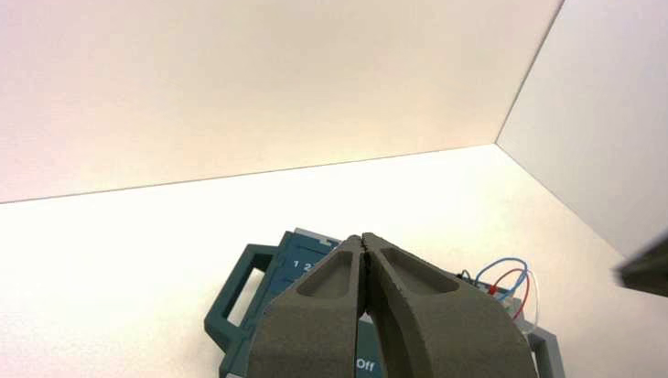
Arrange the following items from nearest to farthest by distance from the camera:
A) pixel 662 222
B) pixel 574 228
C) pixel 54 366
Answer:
pixel 54 366, pixel 662 222, pixel 574 228

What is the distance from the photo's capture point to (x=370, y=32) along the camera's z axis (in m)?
0.653

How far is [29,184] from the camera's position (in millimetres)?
580

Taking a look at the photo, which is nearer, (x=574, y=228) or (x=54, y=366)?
(x=54, y=366)

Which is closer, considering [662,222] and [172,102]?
[172,102]

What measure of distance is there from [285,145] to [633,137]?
2.072ft

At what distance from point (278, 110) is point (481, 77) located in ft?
1.472

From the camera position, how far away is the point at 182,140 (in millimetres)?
638

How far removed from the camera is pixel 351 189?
2.472 ft

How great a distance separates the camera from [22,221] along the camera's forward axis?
1.863ft

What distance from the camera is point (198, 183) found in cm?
69.1

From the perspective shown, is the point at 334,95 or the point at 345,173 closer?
the point at 334,95

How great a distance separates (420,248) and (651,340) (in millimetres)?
368

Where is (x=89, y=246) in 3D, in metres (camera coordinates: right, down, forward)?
(-0.343, 0.081, 0.556)

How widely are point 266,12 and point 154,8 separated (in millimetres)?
149

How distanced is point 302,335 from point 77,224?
630 mm

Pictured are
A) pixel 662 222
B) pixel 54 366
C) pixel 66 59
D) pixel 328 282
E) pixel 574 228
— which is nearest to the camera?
pixel 328 282

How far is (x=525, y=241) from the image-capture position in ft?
2.387

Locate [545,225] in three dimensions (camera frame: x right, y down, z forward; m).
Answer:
(0.416, 0.072, 0.774)

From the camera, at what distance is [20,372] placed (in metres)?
0.422

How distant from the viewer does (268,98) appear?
654 millimetres

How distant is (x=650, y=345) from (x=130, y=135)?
0.843 metres

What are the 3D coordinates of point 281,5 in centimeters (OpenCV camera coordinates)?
(-7.6, -26.6, 56.5)
